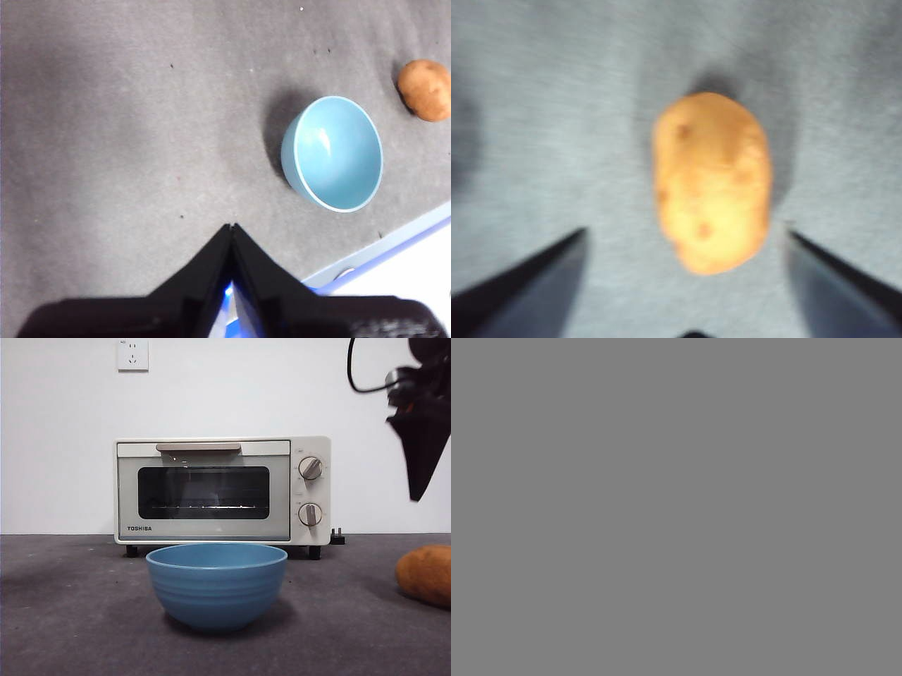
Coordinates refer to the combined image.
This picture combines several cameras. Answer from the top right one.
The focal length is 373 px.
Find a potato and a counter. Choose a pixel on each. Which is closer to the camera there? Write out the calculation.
Potato: at (712, 182), depth: about 16.9 cm
Counter: at (542, 90), depth: about 23.9 cm
Compare the depths: 16.9 < 23.9
Answer: potato
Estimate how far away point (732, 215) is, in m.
0.172
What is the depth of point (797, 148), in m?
0.223
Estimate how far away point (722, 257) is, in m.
0.181
